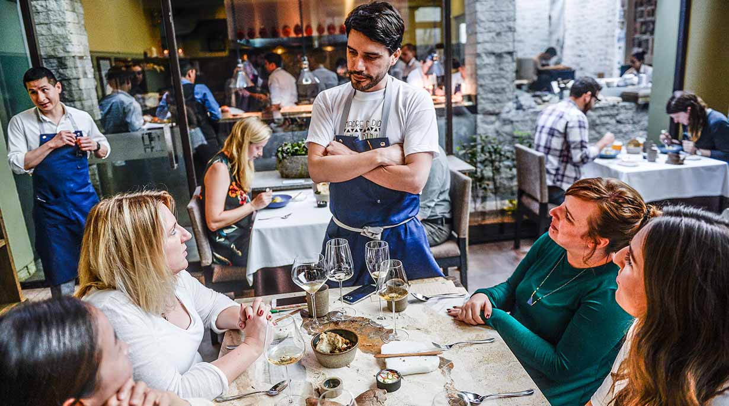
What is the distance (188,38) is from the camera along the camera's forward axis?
4.58m

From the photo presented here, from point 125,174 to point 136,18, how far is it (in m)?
1.38

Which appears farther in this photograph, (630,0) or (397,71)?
(630,0)

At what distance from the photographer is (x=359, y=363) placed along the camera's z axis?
4.71 ft

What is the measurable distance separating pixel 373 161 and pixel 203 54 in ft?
11.2

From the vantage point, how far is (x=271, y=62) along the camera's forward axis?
5660mm

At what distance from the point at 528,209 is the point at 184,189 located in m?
3.23

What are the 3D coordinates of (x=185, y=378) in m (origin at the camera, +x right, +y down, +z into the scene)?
(-0.49, 0.48, 1.33)

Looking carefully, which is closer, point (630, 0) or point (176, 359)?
point (176, 359)

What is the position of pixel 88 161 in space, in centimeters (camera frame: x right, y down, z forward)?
(-219, -33, 390)

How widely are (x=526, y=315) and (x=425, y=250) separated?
545 millimetres

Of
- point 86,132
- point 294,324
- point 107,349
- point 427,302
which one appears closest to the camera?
point 107,349

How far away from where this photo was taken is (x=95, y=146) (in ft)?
11.9

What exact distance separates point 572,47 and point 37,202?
311 inches

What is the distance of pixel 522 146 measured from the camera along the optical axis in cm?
449

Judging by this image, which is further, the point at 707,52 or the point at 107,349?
the point at 707,52

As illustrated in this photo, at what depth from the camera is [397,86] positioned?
2131 mm

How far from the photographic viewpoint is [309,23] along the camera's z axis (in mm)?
5504

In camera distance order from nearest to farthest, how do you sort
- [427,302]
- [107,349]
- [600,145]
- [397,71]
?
1. [107,349]
2. [427,302]
3. [600,145]
4. [397,71]

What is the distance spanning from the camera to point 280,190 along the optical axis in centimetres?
402

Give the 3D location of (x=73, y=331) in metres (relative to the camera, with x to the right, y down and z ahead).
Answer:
(-0.52, 0.23, 0.88)

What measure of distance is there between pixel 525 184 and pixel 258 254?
2645 millimetres

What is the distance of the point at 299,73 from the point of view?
19.0ft
